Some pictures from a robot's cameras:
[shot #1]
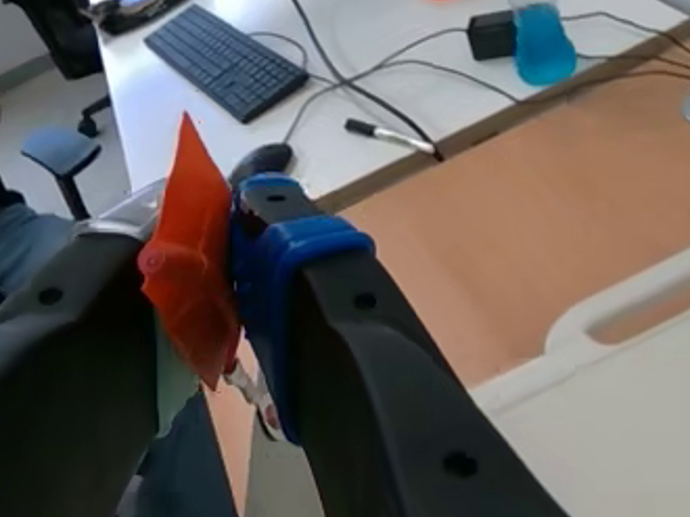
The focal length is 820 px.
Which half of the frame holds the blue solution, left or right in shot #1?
right
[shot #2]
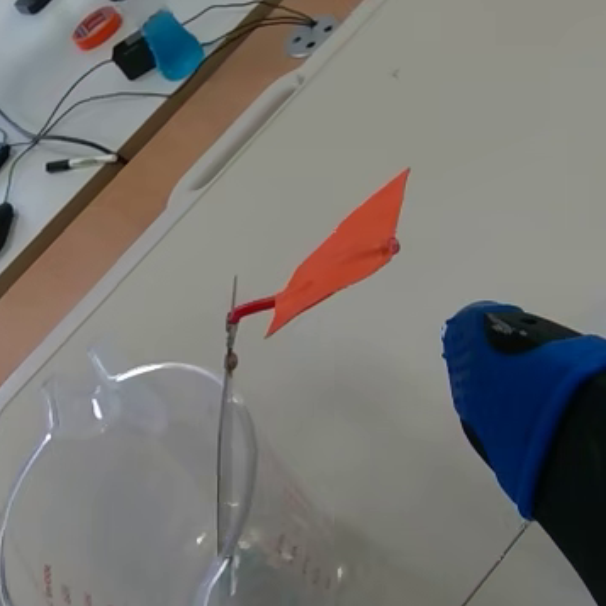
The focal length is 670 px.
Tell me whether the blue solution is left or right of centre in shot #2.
left
